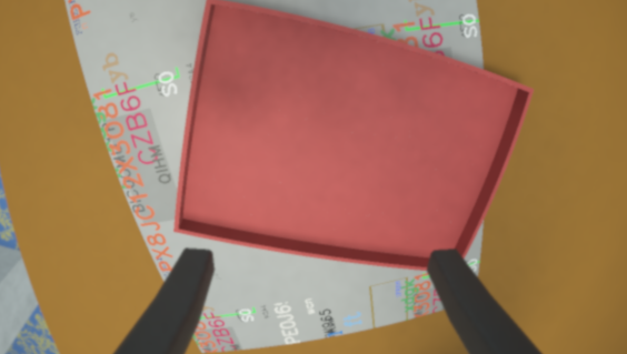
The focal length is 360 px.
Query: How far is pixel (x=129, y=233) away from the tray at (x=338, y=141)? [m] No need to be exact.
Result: 0.15m.
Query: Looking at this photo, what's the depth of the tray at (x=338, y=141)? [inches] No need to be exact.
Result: 8in.
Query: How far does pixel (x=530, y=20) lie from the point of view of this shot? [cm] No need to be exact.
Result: 19cm.
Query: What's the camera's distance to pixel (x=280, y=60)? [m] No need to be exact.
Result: 0.18m.
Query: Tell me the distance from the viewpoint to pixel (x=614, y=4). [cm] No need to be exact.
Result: 18cm.
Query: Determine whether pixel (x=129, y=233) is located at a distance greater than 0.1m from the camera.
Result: Yes.
